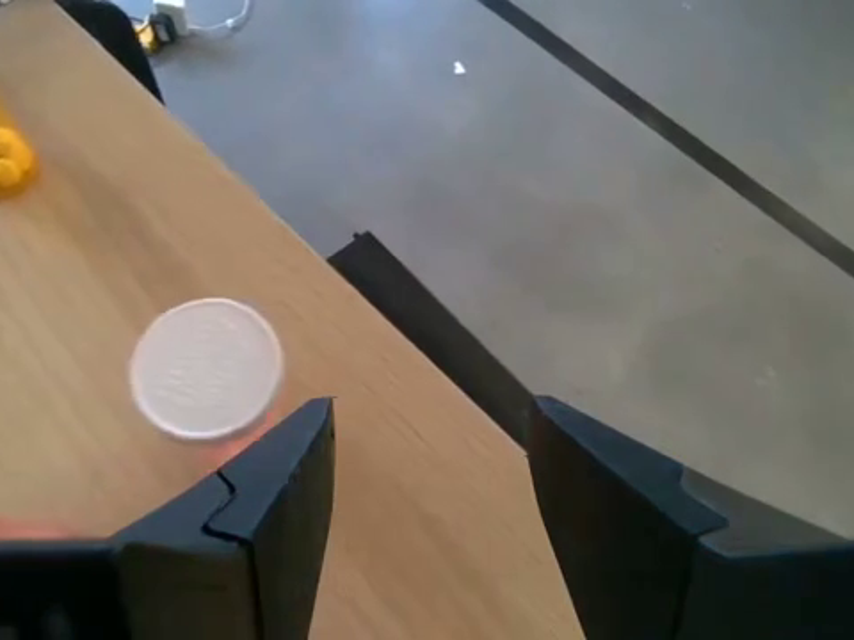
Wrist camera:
Could you tell me how far to the left or right the round white cap at (205, 367) is from the fingers? Answer: It's 4.2 centimetres left.
The round white cap at (205, 367) - up or down from the tool axis in the wrist image? Answer: In the picture, up.
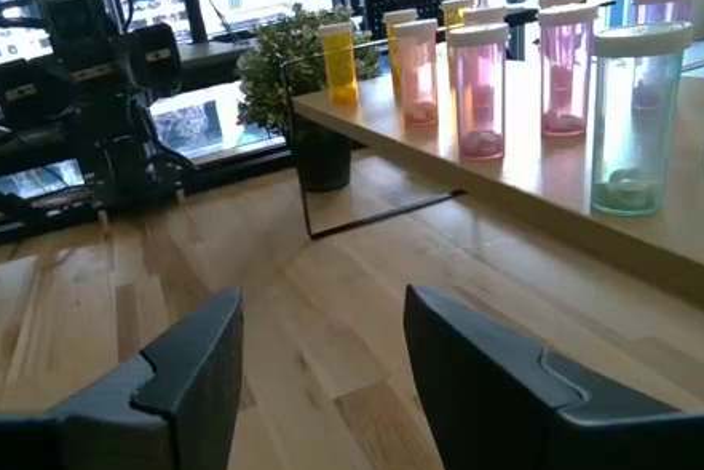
Could you tell me how far to the left or right the pale pink bottle at (476, 42) is from the fingers? Answer: It's 7.8 centimetres right.
The pale pink bottle at (476, 42) - up or down from the tool axis in the wrist image? Answer: In the picture, up.
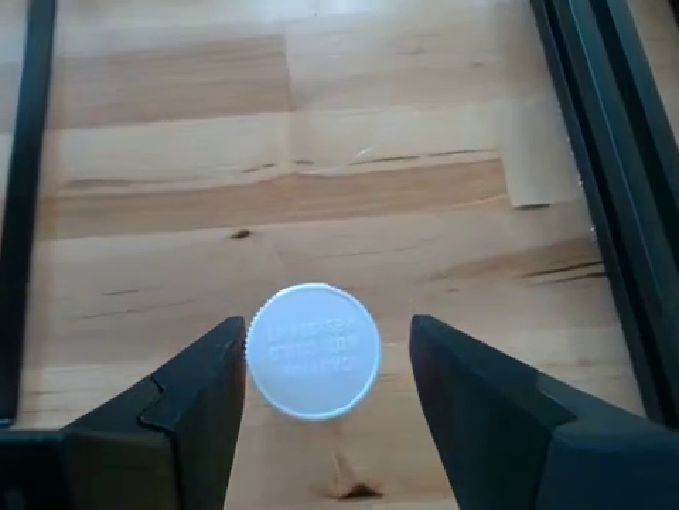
Could you tell me how far to the left or right the black frame rail at (668, 284) is from the fingers? Answer: It's 10.4 centimetres right.
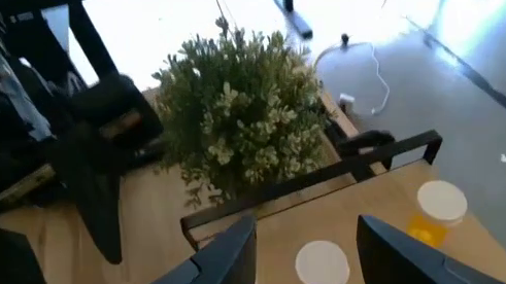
Could you tell me how far to the left or right the black frame rail at (268, 192) is from the fingers? Answer: It's 1.9 centimetres left.
